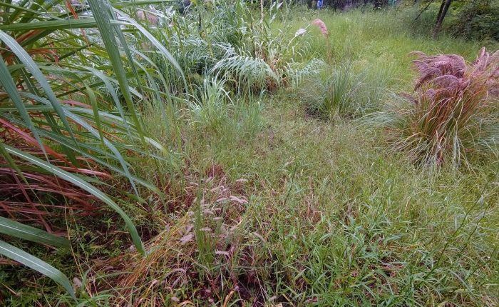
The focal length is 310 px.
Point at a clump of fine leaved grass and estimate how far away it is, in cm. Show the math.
Position in the image: (333, 93)
Opposite edges: (306, 106), (360, 80)
Size in the image = sqrt((360 - 306)^2 + (106 - 80)^2) = 60 px
Real size: about 74.1 cm
Distance from the camera = focal length * real size / size in the image = 310 * 74.1 / 60 = 382.9 cm
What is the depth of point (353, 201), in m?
2.208
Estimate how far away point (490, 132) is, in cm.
293.8
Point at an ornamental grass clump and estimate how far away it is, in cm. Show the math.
Position in the image: (450, 109)
Opposite edges: (418, 162), (485, 51)
Size in the image = sqrt((485 - 418)^2 + (162 - 51)^2) = 130 px
Real size: about 121.8 cm
Distance from the camera = focal length * real size / size in the image = 310 * 121.8 / 130 = 290.4 cm
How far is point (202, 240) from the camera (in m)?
1.756
